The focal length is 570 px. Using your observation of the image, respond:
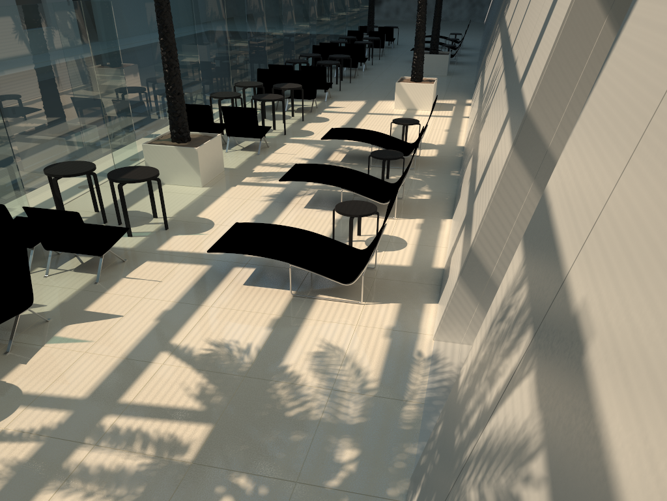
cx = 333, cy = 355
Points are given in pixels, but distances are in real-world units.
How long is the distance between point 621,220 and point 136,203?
8547mm

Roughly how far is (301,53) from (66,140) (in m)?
12.5

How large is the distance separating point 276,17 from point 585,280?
1691cm

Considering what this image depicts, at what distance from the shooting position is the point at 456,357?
550 centimetres

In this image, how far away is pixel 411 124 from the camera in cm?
1146

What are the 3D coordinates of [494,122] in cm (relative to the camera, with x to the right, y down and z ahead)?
(192, -277, 676)

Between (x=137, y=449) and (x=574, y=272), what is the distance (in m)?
3.56

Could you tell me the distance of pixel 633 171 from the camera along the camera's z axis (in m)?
1.70

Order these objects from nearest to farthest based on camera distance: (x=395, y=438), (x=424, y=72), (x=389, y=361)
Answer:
(x=395, y=438) → (x=389, y=361) → (x=424, y=72)

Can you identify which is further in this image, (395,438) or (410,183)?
(410,183)

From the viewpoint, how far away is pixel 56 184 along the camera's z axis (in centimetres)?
766

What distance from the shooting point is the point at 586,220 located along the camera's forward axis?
2002mm

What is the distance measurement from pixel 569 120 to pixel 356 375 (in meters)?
2.71

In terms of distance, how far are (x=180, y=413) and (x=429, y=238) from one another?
4.61 m

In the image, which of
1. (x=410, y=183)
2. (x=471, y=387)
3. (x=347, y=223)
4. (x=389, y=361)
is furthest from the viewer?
(x=410, y=183)

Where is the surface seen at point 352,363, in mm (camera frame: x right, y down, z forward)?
(176, 70, 5399)

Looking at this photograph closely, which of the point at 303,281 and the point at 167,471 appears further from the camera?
the point at 303,281

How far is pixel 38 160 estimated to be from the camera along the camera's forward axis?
8208mm

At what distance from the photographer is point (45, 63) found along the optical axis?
8089 millimetres

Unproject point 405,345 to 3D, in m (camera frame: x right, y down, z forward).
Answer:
(0.72, -0.11, 5.67)

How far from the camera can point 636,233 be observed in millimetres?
1528

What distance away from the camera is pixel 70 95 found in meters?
8.67

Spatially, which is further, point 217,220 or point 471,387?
point 217,220
